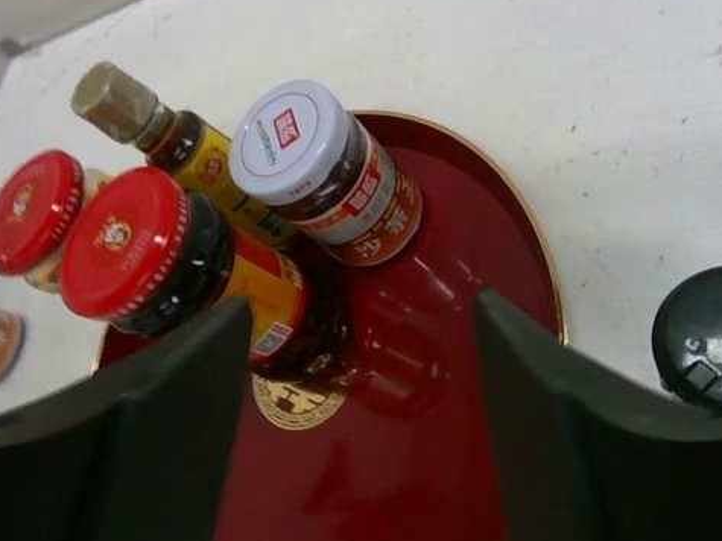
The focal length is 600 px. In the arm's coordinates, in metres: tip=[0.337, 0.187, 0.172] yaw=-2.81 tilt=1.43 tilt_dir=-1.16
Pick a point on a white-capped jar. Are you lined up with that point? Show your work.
White-capped jar: pixel (306, 158)
Where the gripper would land if it went straight down: (542, 424)
Offset right in the picture ≈ -0.058 m
Offset up in the picture ≈ 0.101 m
Picture right, in the arm's axes = (cos(yaw), sin(yaw)) = (cos(-2.81), sin(-2.81)) = (-0.946, -0.326)
Picture up, in the arm's axes = (-sin(yaw), cos(yaw)) = (0.326, -0.946)
Move = offset right * picture right + offset up * picture up = -0.058 * (-0.946, -0.326) + 0.101 * (0.326, -0.946) = (0.088, -0.077) m
Goal = tip + move = (0.337, 0.187) + (0.088, -0.077) = (0.425, 0.110) m
Length of the move = sqrt(0.088^2 + (-0.077)^2) = 0.117 m
Lined up (within 0.02 m)? 0.117 >= 0.02, so no
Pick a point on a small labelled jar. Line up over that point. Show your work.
Small labelled jar: pixel (35, 208)
Where the gripper would land if it went straight down: (542, 424)
Offset right in the picture ≈ -0.182 m
Offset up in the picture ≈ 0.093 m
Picture right, in the arm's axes = (cos(yaw), sin(yaw)) = (cos(-2.81), sin(-2.81)) = (-0.946, -0.326)
Picture up, in the arm's axes = (-sin(yaw), cos(yaw)) = (0.326, -0.946)
Move = offset right * picture right + offset up * picture up = -0.182 * (-0.946, -0.326) + 0.093 * (0.326, -0.946) = (0.202, -0.029) m
Goal = tip + move = (0.337, 0.187) + (0.202, -0.029) = (0.539, 0.158) m
Length of the move = sqrt(0.202^2 + (-0.029)^2) = 0.204 m
Lined up before the move (within 0.02 m)? 0.204 >= 0.02, so no
